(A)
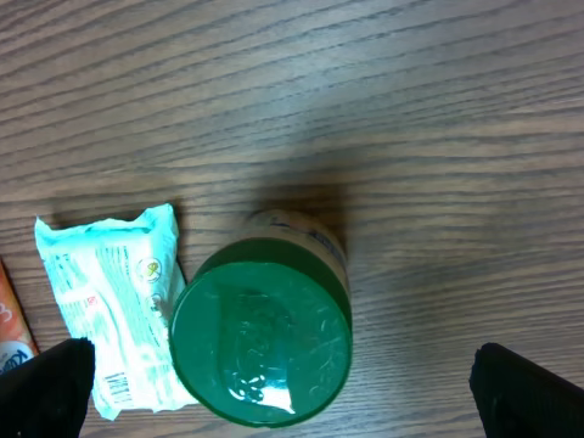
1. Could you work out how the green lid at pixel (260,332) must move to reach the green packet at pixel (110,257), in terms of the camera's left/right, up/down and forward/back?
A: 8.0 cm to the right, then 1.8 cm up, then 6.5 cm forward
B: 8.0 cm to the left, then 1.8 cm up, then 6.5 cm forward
B
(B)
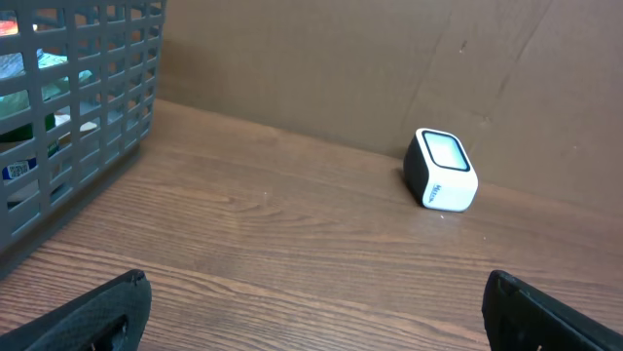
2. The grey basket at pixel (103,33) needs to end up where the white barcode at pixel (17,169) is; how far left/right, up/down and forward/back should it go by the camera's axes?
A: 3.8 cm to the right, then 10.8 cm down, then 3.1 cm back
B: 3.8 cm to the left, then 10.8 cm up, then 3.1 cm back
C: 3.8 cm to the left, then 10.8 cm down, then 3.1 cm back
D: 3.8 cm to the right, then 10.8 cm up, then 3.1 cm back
C
